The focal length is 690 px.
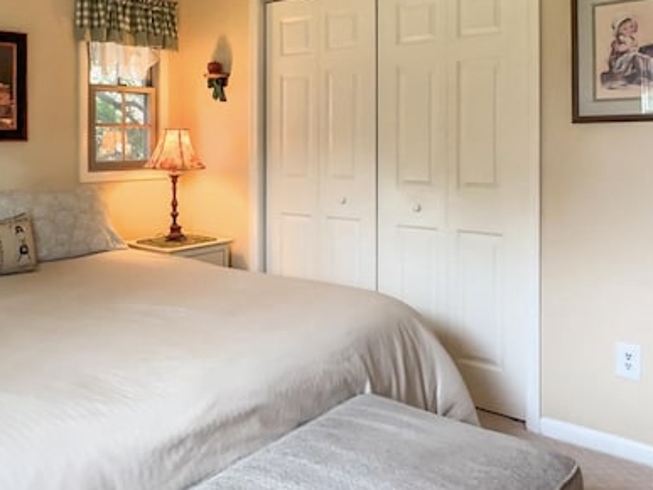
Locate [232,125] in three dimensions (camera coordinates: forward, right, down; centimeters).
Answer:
(396, -55, -69)

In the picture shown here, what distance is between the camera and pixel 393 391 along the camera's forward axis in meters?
2.25

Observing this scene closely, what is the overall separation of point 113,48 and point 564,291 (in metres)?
2.62

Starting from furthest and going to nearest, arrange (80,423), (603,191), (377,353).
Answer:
(603,191) > (377,353) > (80,423)

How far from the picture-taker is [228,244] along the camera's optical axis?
13.0ft

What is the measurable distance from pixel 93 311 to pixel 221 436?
0.82m

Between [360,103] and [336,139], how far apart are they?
23cm

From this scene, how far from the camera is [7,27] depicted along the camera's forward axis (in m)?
3.20

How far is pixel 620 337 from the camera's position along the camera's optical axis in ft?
9.28

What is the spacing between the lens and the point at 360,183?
11.6 ft

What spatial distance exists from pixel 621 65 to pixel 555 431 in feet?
4.93

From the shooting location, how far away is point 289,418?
71.3 inches

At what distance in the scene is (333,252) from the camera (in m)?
3.70

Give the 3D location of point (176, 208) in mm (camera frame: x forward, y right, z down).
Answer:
(3949, -869, -209)

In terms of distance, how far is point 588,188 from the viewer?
112 inches

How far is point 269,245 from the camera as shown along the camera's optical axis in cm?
395

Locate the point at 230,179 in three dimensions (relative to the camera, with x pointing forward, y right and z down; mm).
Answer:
(4009, -563, -379)

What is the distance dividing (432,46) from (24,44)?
196cm

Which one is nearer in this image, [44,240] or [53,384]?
[53,384]

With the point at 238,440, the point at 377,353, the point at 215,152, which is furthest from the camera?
the point at 215,152

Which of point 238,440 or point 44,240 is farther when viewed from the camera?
point 44,240

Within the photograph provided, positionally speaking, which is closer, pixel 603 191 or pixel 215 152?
pixel 603 191

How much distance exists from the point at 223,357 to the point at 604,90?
1876mm
